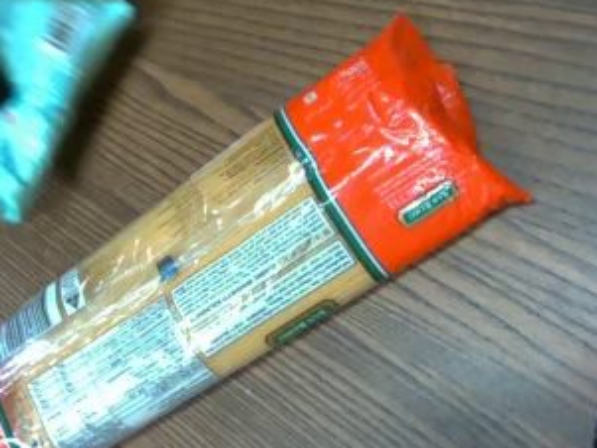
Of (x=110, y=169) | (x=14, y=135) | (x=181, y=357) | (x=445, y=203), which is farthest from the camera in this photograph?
(x=110, y=169)

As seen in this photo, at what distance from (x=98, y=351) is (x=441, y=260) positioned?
0.152 meters

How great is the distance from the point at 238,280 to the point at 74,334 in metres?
0.083

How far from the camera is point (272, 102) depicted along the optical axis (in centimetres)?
31.5

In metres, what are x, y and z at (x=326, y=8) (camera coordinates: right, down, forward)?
(0.014, -0.107, 0.314)

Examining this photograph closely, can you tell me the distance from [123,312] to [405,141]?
0.140m

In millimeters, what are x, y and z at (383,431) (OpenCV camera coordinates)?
(34, 82, 263)

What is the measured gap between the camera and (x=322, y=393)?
0.276m

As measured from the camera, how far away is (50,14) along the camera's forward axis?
0.312m

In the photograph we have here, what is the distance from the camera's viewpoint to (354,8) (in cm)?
30.8

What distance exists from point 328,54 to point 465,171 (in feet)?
0.331

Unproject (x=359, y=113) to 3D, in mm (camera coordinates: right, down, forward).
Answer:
(25, -45, 259)

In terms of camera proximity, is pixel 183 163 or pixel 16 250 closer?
pixel 183 163

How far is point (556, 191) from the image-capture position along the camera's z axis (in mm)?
256

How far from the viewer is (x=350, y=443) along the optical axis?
26.8cm

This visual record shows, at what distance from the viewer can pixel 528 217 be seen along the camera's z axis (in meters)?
0.258

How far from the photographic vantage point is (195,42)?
34.2 centimetres

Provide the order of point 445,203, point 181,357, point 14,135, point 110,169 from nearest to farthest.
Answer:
point 445,203 → point 181,357 → point 14,135 → point 110,169

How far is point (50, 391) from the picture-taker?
28.7 centimetres

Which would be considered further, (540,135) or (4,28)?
(4,28)

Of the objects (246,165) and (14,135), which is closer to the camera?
(246,165)

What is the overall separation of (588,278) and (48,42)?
0.265 metres

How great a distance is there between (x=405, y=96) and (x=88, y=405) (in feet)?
0.619
